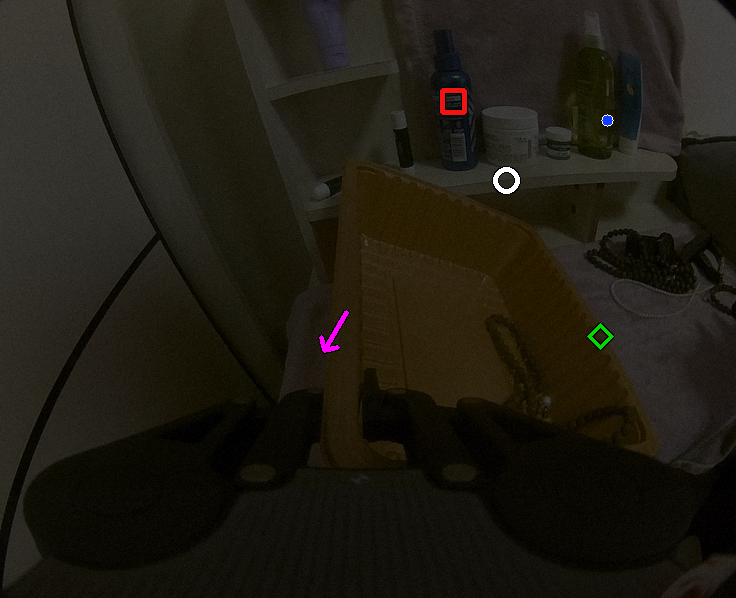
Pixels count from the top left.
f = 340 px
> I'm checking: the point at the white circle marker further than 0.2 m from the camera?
Yep
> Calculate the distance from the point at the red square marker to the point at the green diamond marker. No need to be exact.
0.24 m
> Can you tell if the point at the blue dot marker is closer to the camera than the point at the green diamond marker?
Nope
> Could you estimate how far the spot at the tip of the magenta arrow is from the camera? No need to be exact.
0.31 m
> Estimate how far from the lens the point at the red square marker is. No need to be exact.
0.28 m
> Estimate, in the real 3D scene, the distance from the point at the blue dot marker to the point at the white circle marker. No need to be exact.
0.16 m
